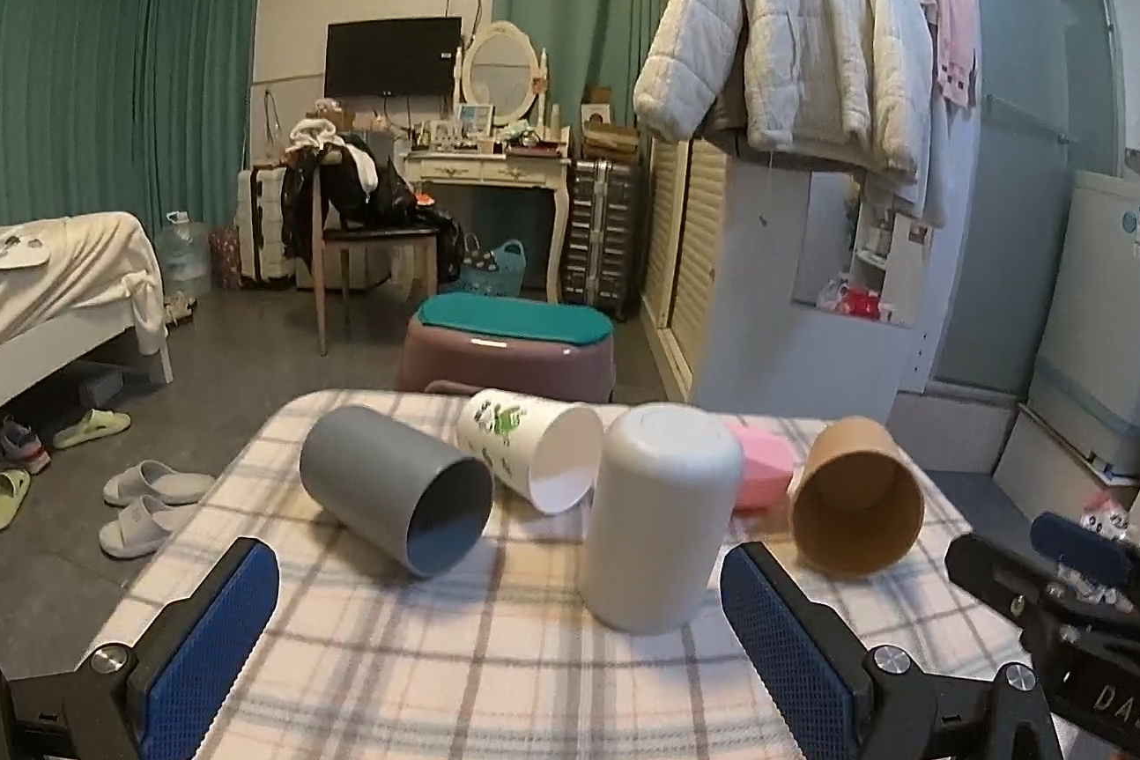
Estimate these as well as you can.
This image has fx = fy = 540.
Q: A bar sliding in from the left side of the image would reach which one last, the grey cup at pixel x=397, y=485 or the brown cup at pixel x=858, y=501?
A: The brown cup.
Q: Coming at the grey cup at pixel x=397, y=485 from the side opposite the brown cup at pixel x=858, y=501: is that the right or left in the camera image?
A: Left.
